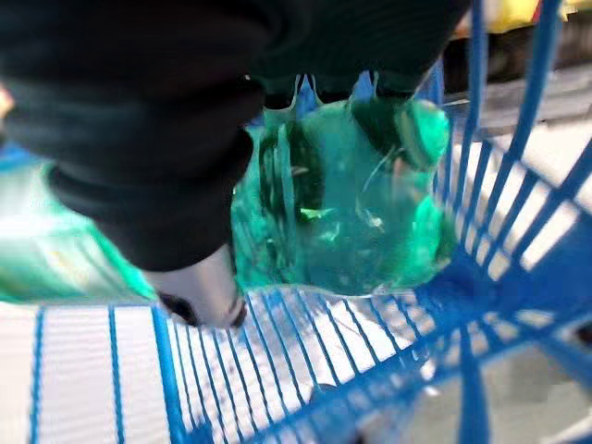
At what distance from the camera does point (368, 66) appear in inches? -> 3.0 inches.
Estimate depth: point (380, 38). I need it in inches. -> 2.6 inches.
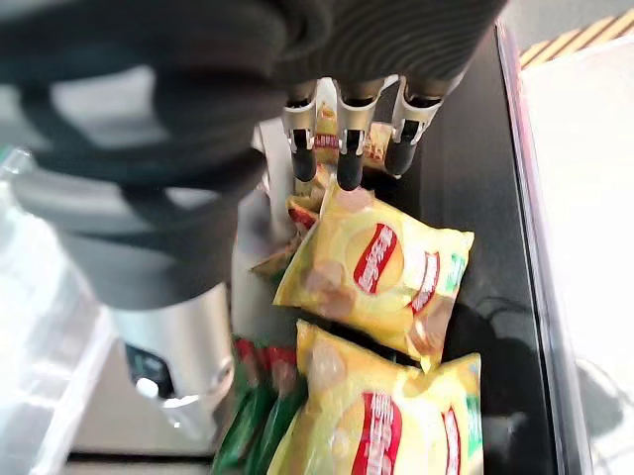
At what distance from the camera does point (407, 420) appear in inches? -> 10.5 inches.
Estimate depth: point (398, 355). I need it in inches. -> 14.0 inches.
